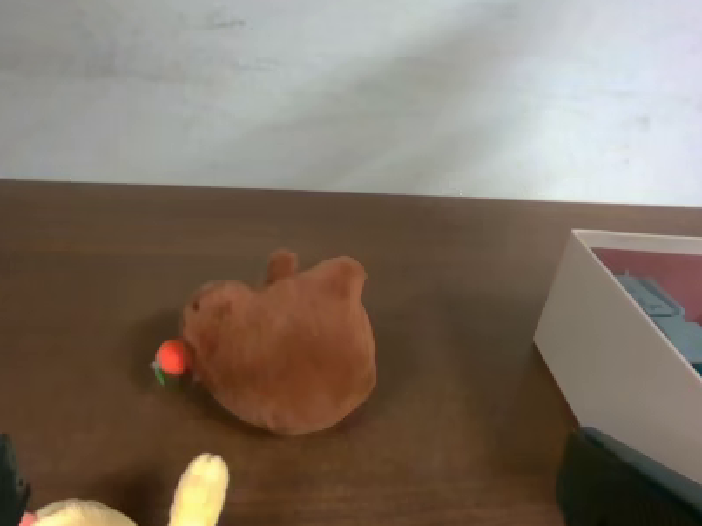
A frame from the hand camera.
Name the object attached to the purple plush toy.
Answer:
The plush toy is brown, with a small red ball attached.
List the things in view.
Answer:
A brown plush toy with a red ball, part of a pale yellow soft object, a white box with grey items inside, and dark gripper tips are on or above a brown wooden surface by a pale wall.
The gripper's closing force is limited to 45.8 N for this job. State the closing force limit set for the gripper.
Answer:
The gripper's closing force limit is 45.8 N.
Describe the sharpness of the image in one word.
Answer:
Soft
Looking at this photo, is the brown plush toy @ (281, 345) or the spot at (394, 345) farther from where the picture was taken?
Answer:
the spot at (394, 345)
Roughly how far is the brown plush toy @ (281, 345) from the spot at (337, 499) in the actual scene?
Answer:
around 8.3 cm
